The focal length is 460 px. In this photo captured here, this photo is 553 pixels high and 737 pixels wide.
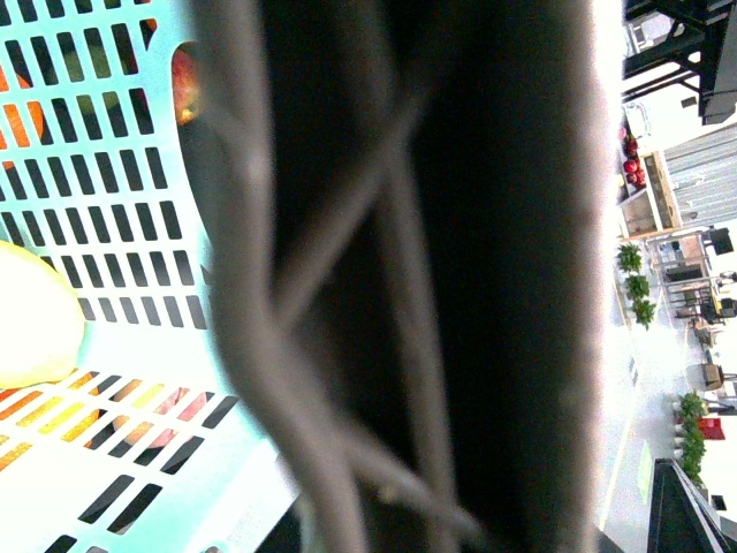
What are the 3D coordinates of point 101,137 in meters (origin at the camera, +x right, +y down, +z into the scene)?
(-0.146, -0.079, 0.250)

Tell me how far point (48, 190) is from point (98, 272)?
0.054 meters

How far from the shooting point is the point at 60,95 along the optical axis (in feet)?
0.808

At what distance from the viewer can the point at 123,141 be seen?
0.247 meters

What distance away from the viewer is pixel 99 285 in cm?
28.5

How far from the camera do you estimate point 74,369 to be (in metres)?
0.284

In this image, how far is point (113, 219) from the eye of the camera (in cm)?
26.7

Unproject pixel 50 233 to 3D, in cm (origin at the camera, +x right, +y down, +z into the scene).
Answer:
(-19.3, -3.0, 27.6)

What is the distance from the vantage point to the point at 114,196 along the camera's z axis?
0.261 metres

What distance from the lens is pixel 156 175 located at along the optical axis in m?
0.251

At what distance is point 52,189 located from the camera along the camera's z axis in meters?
0.267

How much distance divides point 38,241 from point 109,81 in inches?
4.39

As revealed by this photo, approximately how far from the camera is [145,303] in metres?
0.281

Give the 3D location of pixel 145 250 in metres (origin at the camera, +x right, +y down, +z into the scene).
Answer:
(-0.131, -0.019, 0.269)

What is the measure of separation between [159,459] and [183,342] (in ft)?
0.242

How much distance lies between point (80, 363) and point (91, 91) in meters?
0.167

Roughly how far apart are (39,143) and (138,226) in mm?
71
